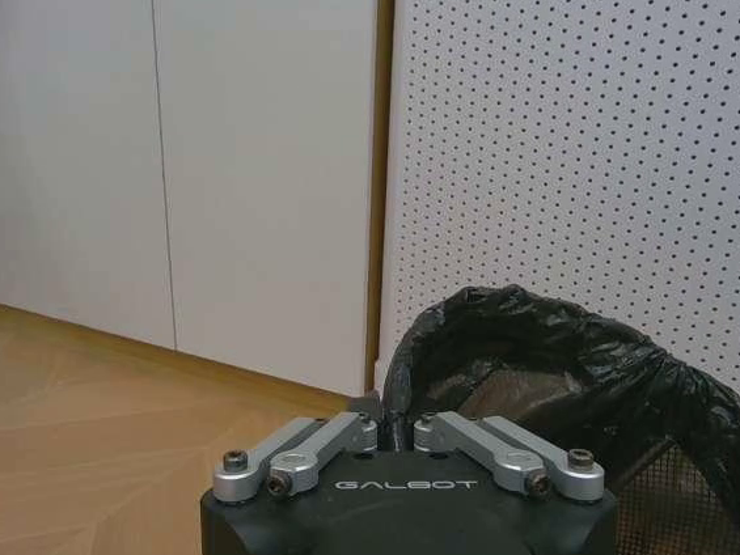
Of the surface at (77, 20) and the surface at (373, 214), the one sitting further away is the surface at (77, 20).
From where the picture was taken, the surface at (250, 70) is about 78.6 cm away.
By my estimate, the surface at (313, 232) is 80.5 cm from the camera.
Measured point to point, the surface at (373, 214) and the surface at (77, 20) are 64.2 cm apart.
Ranking the surface at (338, 392) and the surface at (76, 181) by depth, the farther comes out as the surface at (76, 181).
The distance from the surface at (76, 181) to the surface at (313, 232) is 52.7 cm.
The distance from the camera to the surface at (470, 29) comes out to 65.6 cm.
